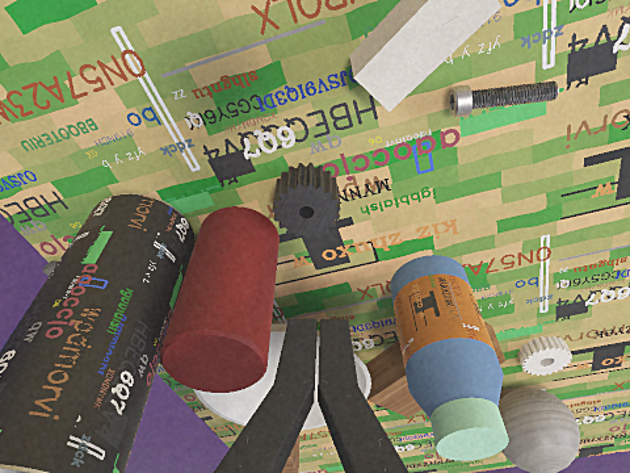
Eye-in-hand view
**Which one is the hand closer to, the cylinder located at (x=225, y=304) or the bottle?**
The cylinder.

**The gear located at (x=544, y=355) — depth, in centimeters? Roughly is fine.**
29 cm.

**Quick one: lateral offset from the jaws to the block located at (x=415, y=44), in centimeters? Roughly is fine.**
3 cm to the right.

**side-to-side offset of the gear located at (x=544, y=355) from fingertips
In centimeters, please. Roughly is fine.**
15 cm to the right.

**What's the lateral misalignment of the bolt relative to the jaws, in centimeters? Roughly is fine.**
7 cm to the right.

